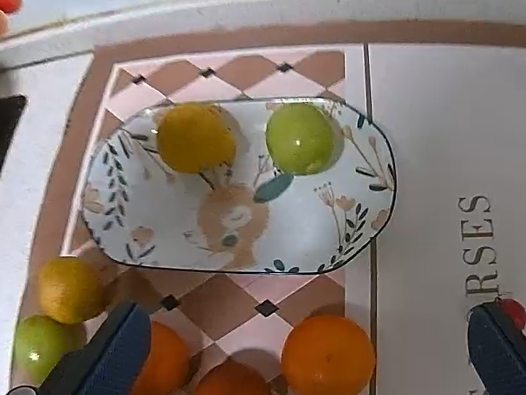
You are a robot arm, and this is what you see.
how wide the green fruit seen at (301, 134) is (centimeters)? 5.5 centimeters
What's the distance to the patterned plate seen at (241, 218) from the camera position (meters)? The camera is 0.369 meters from the patterned plate seen at (241, 218).
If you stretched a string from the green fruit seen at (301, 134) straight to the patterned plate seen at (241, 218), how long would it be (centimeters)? Roughly 8.8 centimeters.
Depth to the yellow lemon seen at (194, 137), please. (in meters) Looks like 0.345 meters.
